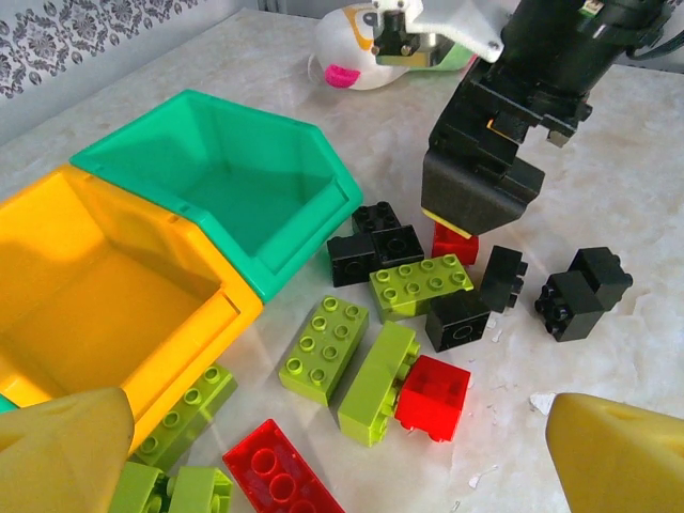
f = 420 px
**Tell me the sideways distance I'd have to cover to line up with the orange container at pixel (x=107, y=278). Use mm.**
Left: 182mm

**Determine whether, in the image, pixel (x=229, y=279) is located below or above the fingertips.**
Above

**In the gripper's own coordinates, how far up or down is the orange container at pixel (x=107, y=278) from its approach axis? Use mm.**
Down: 85mm

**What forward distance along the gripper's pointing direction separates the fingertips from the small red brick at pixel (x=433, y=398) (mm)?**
95mm

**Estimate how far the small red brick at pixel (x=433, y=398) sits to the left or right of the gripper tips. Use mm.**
Right: 50mm

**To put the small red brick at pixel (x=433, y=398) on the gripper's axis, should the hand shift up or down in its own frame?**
Down

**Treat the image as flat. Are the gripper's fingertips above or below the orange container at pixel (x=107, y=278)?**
Below

